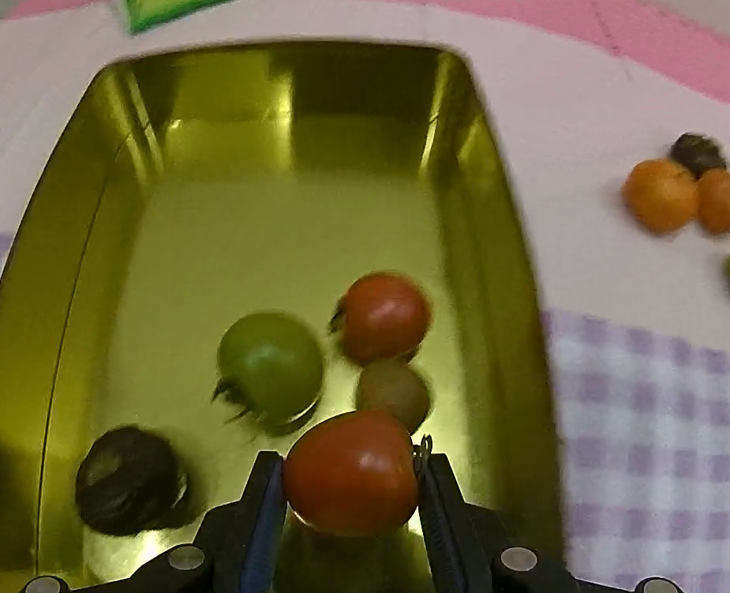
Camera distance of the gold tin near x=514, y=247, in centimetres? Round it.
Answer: The camera sees the gold tin near x=514, y=247 at a depth of 16 cm.
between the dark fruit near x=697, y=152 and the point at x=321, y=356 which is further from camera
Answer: Between the dark fruit near x=697, y=152 and the point at x=321, y=356, the one lying at greater depth is the dark fruit near x=697, y=152.
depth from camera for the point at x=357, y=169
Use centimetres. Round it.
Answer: The distance between the camera and the point at x=357, y=169 comes out to 22 cm.
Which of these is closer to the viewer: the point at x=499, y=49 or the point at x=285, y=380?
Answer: Between the point at x=499, y=49 and the point at x=285, y=380, the one that comes first in depth is the point at x=285, y=380.
